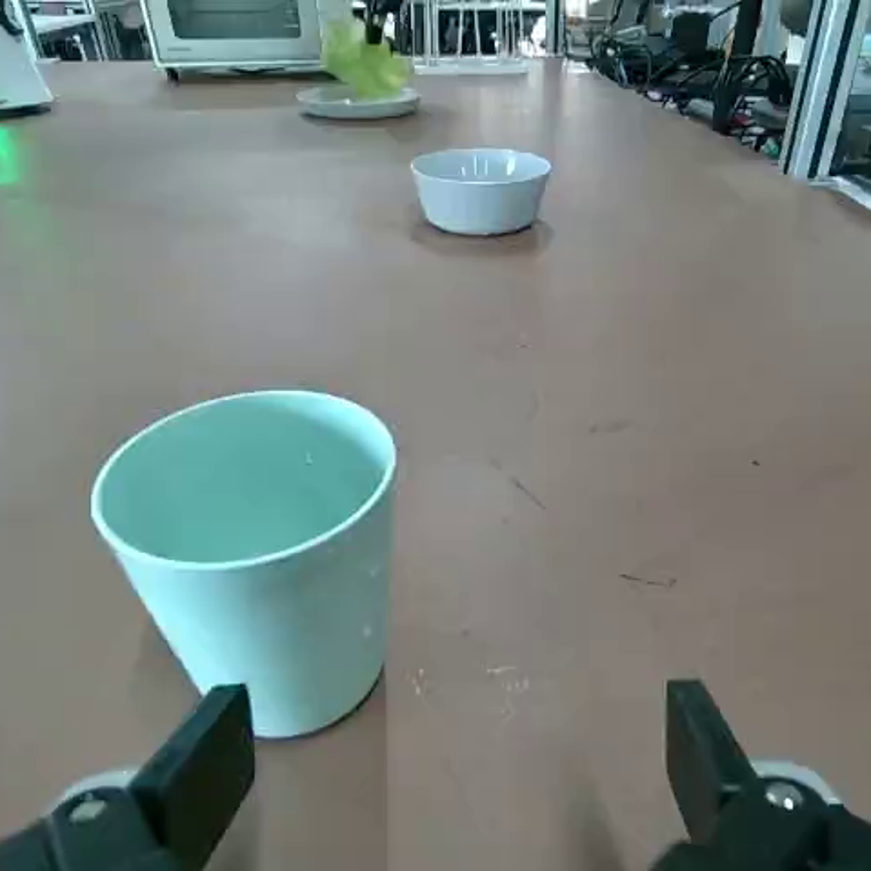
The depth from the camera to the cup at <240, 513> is 22.8 centimetres.
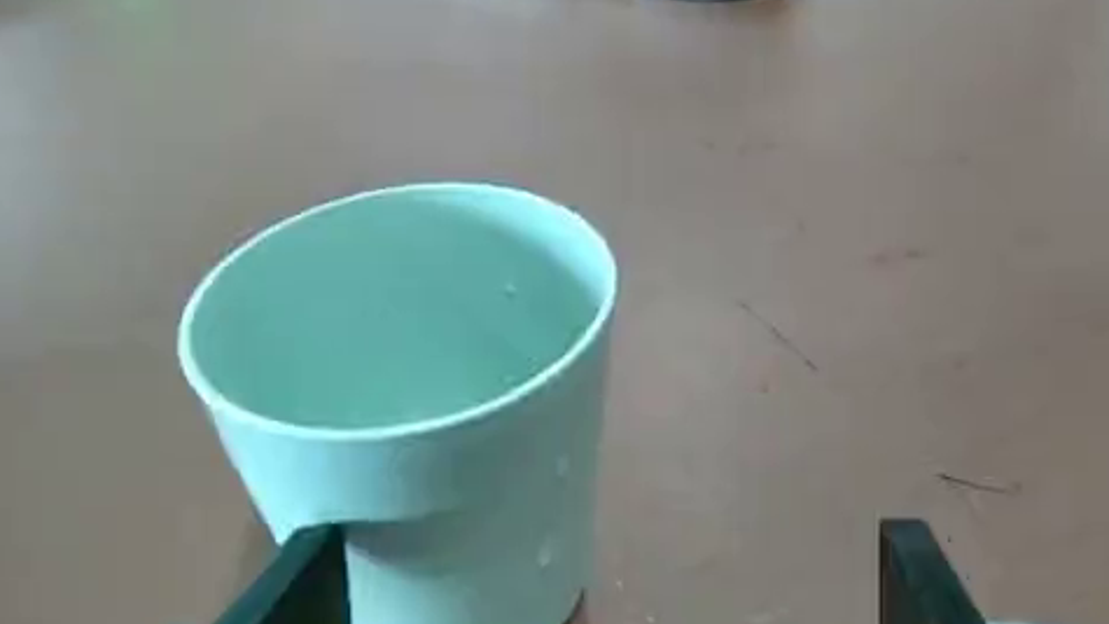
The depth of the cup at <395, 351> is 20.0 centimetres.
